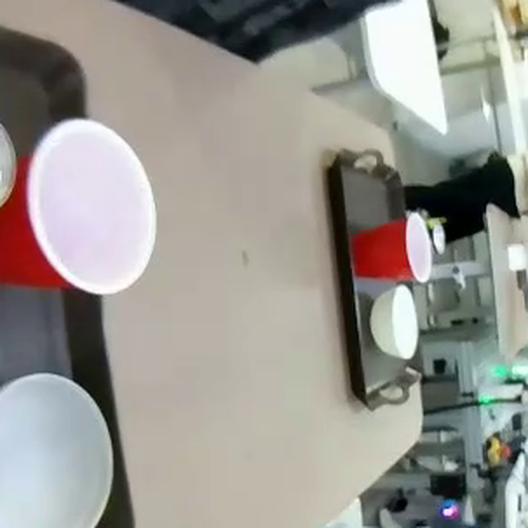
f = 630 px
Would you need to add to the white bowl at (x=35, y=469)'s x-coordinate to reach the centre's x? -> Yes
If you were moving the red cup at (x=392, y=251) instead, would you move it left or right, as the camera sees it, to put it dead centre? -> Left
